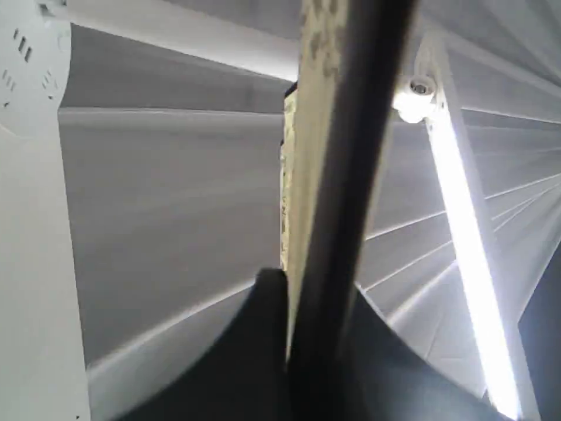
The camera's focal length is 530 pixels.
<question>Along the viewing direction, how far away is pixel 543,33, in centimetres?</question>
<answer>122.6 cm from the camera.</answer>
<question>Along the viewing direction, how far away is pixel 462,259, in centimetres?</question>
<answer>32.4 cm from the camera.</answer>
<question>Along the viewing direction, how far away is pixel 164,37, in centimetres?</question>
<answer>37.7 cm from the camera.</answer>
<question>Along the viewing direction, how far away is pixel 45,106, in centimetres?</question>
<answer>41.2 cm from the camera.</answer>
<question>Along the viewing direction, how far away is pixel 258,116, in centimetres?</question>
<answer>127.6 cm from the camera.</answer>
<question>Along the viewing direction, how far away is pixel 509,398, in centimetres?</question>
<answer>28.1 cm from the camera.</answer>
<question>how far away is pixel 441,264 from the camera in this shot
Report lengths in centimetres.</question>
<answer>Around 147.8 cm.</answer>
